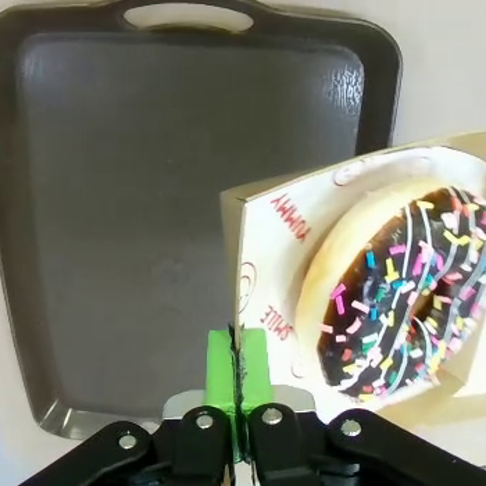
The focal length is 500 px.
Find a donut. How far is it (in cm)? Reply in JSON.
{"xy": [397, 288], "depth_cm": 15.0}
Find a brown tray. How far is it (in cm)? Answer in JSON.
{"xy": [120, 127], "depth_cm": 35.1}
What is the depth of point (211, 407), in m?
0.107
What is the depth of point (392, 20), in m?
0.332
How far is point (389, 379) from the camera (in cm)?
16.8
